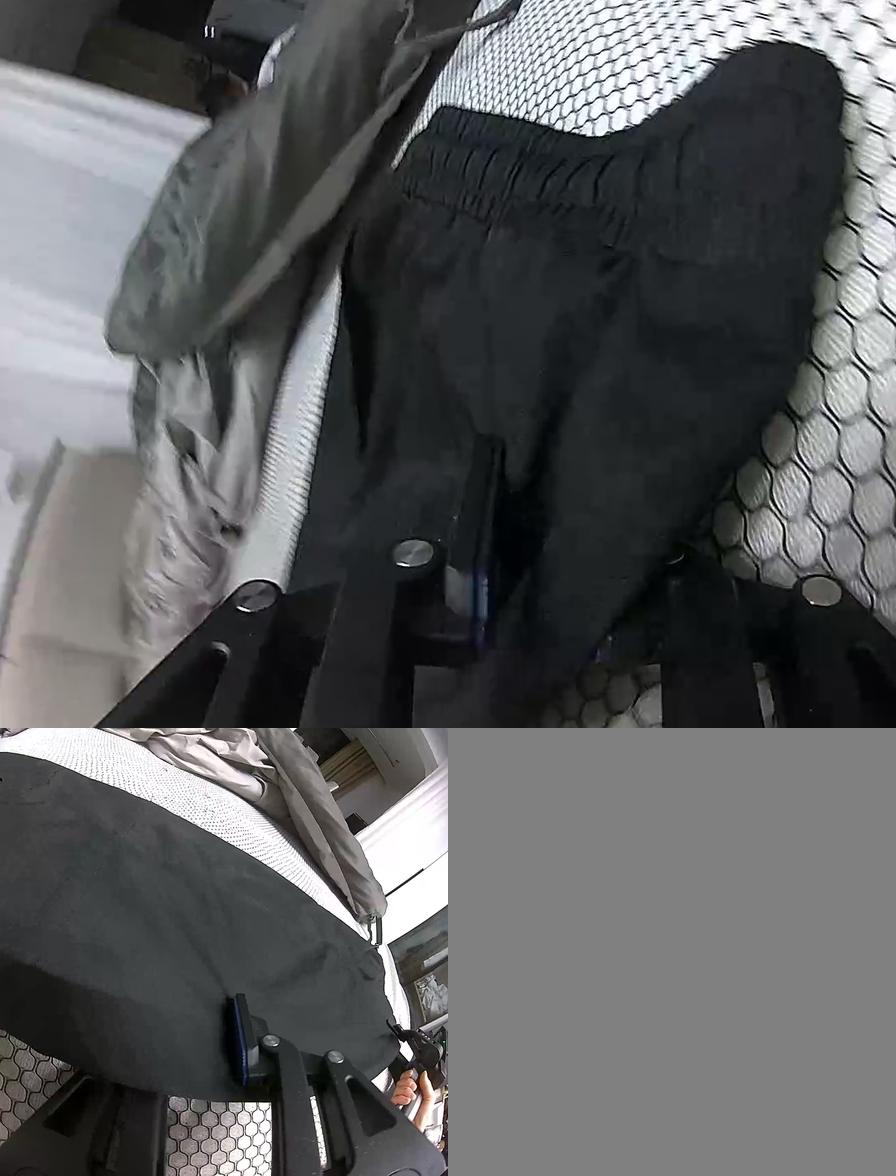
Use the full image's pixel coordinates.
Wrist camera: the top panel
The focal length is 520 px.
1. Is the gap between the camera and the surface at 724,597 smaller than 0.033 meters?
no
2. How far away from the viewer does the pants at 594,284 sit (meters)? Digits only.
0.134
3. Give an estimate of the distance between the surface at 97,164 and the pants at 594,284. I need it in meters. Digits only.
1.747
4. Based on this photo, what's the distance between the surface at 724,597 and the surface at 536,365 (meters)? Digits only.
0.083
5. What depth would a depth sensor at the camera report for the surface at 536,365 (meters)? Digits only.
0.142
6. I'd like the distance from the camera to the surface at 867,52. I need it in meters. Digits only.
0.068
7. please estimate depth for the surface at 836,137
I need it in meters. Digits only.
0.074
